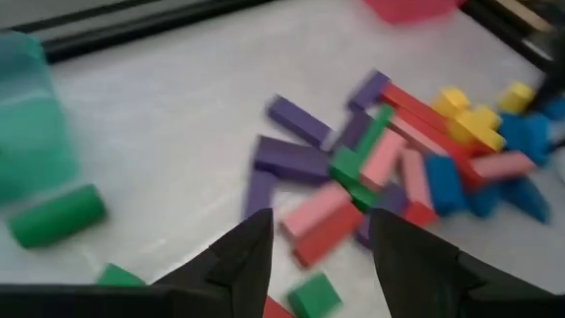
If I drew a straight line from the surface at (168, 224) to the surface at (254, 293), how long would it be (centimeters)? Round it. Answer in JSON.
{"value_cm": 23}
Quick one: depth of the surface at (254, 293) (centimeters)? Round it. Answer in JSON.
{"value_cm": 8}
Which of the surface at (168, 224) and the surface at (371, 41) is the camera farther from? Answer in JSON.
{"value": "surface at (371, 41)"}
